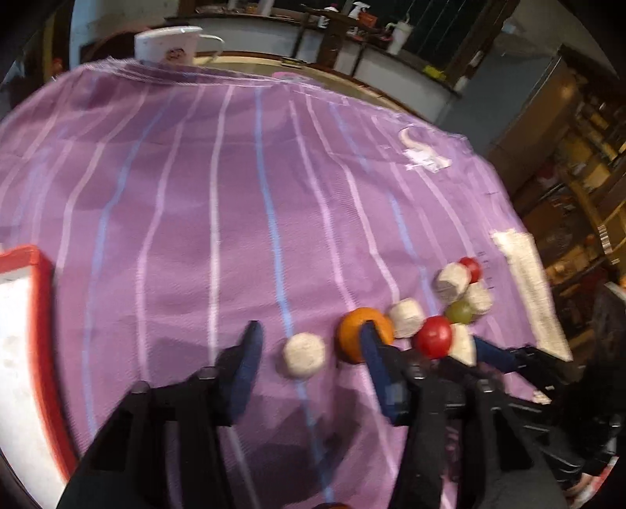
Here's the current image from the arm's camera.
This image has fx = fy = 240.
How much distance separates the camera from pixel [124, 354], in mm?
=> 97 mm.
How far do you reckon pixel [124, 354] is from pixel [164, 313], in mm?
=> 36 mm.
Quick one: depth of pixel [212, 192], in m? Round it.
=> 0.17 m.
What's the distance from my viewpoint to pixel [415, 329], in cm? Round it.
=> 15 cm.
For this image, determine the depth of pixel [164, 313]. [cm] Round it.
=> 12 cm.
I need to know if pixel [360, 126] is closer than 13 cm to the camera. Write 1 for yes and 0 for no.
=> 0
